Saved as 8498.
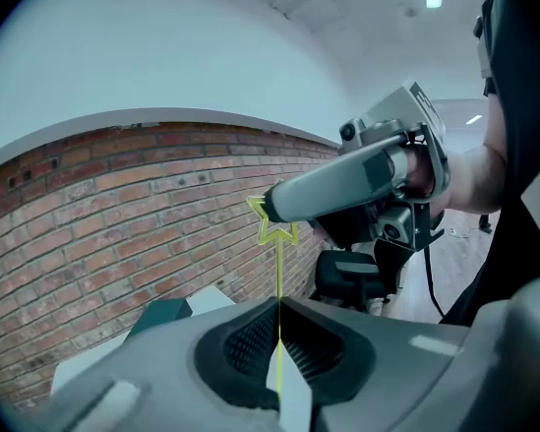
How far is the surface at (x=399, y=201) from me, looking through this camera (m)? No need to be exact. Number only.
0.11
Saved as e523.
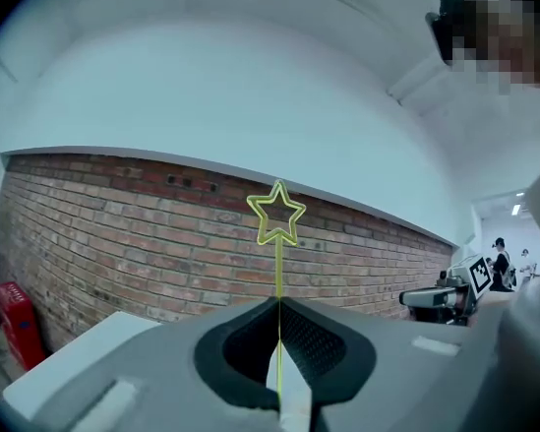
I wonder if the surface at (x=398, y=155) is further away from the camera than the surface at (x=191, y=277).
yes
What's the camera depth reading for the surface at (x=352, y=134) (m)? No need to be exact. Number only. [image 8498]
0.13
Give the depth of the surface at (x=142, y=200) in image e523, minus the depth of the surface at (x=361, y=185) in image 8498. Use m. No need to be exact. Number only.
0.46
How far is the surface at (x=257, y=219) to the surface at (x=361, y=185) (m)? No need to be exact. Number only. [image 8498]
0.72
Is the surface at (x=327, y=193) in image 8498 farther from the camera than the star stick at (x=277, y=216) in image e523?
no
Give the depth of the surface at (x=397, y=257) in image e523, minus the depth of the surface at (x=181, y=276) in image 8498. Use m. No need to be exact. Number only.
0.35
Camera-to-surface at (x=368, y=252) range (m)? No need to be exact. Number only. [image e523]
0.78
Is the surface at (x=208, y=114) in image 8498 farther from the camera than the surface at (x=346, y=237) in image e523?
no
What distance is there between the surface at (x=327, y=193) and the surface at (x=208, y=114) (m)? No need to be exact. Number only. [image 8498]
0.60
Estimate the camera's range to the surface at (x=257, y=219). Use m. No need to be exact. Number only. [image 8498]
0.79
